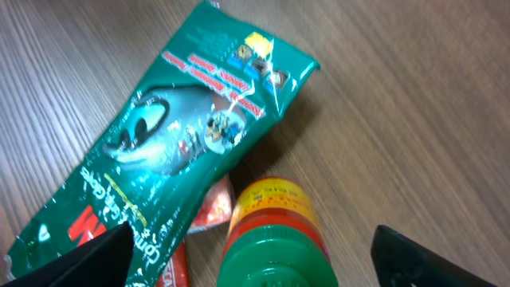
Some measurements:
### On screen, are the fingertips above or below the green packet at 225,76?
below

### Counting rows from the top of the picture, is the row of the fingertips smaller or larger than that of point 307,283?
smaller

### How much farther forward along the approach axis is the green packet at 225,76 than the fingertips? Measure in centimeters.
around 13.2 cm

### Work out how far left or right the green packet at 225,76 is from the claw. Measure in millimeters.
22 mm to the left

